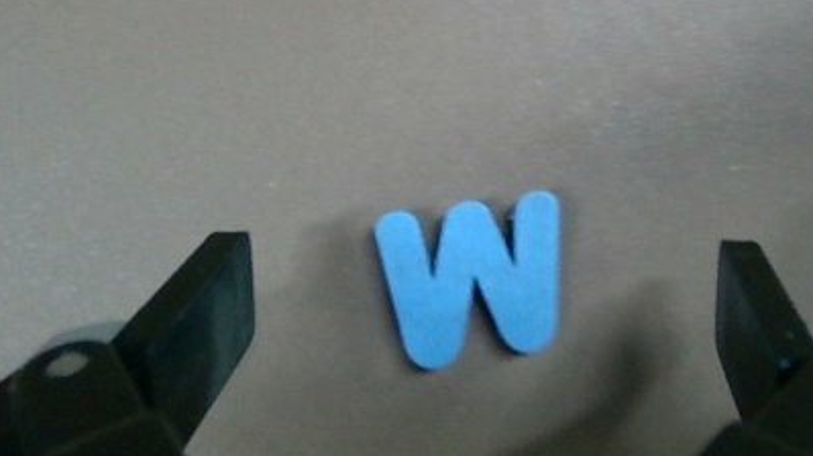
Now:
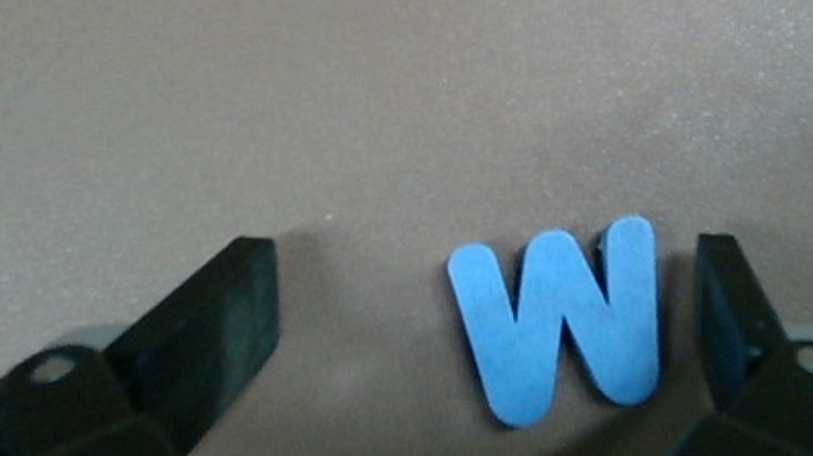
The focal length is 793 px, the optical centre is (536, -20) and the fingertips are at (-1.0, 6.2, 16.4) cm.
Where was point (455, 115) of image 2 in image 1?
[389, 96]
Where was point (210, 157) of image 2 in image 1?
[166, 128]
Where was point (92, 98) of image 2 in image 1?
[59, 71]
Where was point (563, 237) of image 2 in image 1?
[479, 207]
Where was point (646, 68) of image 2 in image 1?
[563, 60]
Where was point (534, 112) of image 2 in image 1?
[460, 97]
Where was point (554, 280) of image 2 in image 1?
[469, 245]
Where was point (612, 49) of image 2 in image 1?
[533, 42]
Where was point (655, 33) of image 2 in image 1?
[573, 29]
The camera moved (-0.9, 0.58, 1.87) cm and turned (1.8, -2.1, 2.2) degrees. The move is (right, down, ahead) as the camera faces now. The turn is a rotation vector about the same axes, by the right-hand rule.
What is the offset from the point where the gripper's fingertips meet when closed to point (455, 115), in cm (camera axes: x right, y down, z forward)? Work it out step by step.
In image 1: (389, 96)
Lens distortion: small
Without the rotation = (389, 96) rotated by (-1.8, 2.1, -2.2) degrees = (423, 126)
Disparity in x = 423 - 455 = -32 px
Pixels from centre = 423 - 536 = -113 px
Depth = (focal length * move right - pixels from centre * move ahead) / disparity = (793 * (-0.9) - (-113) * 1.87) / (-32) = (-713.7 - (-211.31)) / (-32) = -502.39 / (-32) = 15.7 cm
Right of the camera = (x - centre x) * depth / focal length = (455 - 536) * 15.7 / 793 = -1.6 cm
Down from the camera = (y - centre y) * depth / focal length = (115 - (-20)) * 15.7 / 793 = 2.7 cm
Offset = (right, down, depth) - fingertips = (-1.6, 2.7, 15.7) - (-1.0, 6.2, 16.4) = (-0.6, -3.5, -0.7) cm
Between the fingers? no
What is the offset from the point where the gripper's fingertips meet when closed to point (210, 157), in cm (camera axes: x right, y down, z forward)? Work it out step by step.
In image 1: (166, 128)
Lens distortion: small
Without the rotation = (166, 128) rotated by (-1.8, 2.1, -2.2) degrees = (205, 165)
Disparity in y = 165 - 157 = 8 px, too small to triangulate
Depth ≈ 15.2 cm
Right of the camera = (x - centre x) * depth / focal length = (210 - 536) * 15.2 / 793 = -6.2 cm
Down from the camera = (y - centre y) * depth / focal length = (157 - (-20)) * 15.2 / 793 = 3.4 cm
Offset = (right, down, depth) - fingertips = (-6.2, 3.4, 15.2) - (-1.0, 6.2, 16.4) = (-5.2, -2.8, -1.2) cm
Between the fingers? no
